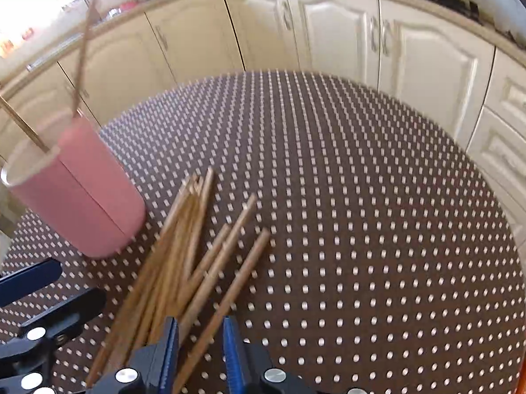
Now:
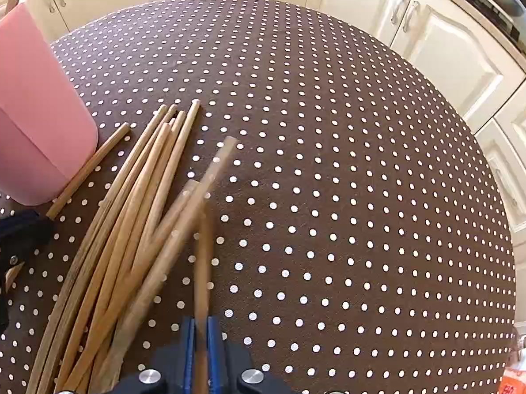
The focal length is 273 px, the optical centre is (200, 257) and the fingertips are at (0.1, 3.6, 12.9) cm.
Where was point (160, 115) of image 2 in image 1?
[187, 182]
